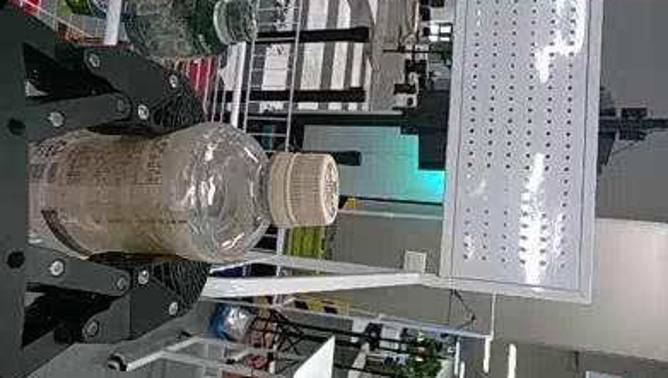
Depth to the spot at pixel (200, 317), please. (Unit: cm)
=> About 205 cm.
Need to know if the spot at pixel (486, 53) is further from the camera than the spot at pixel (246, 11). (Y/N)
=> Y.
How far does the camera sit from the spot at pixel (409, 171) in cm?
=> Approximately 221 cm.
What's the spatial distance between the spot at pixel (486, 53) and the spot at pixel (479, 276) in cm?
=> It's about 31 cm.
how far the spot at pixel (537, 197) from the spot at pixel (409, 171)
(Unit: cm)
=> Around 173 cm.
